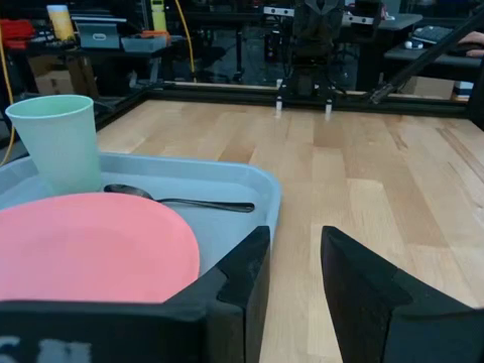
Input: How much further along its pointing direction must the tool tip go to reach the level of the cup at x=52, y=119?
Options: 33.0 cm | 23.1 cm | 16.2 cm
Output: 23.1 cm
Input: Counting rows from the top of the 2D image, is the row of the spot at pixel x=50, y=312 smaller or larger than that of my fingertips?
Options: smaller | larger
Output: larger
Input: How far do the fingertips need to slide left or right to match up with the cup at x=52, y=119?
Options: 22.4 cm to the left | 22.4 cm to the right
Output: 22.4 cm to the left
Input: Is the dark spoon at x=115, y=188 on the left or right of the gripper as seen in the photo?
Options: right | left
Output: left
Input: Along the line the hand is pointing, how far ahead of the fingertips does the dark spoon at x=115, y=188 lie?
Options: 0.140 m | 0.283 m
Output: 0.283 m
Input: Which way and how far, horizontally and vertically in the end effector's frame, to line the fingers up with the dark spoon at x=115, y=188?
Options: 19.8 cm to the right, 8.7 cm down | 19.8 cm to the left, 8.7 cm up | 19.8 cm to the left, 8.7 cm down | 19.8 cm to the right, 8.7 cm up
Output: 19.8 cm to the left, 8.7 cm down
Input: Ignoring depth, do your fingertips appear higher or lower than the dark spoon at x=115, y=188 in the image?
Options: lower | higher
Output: lower
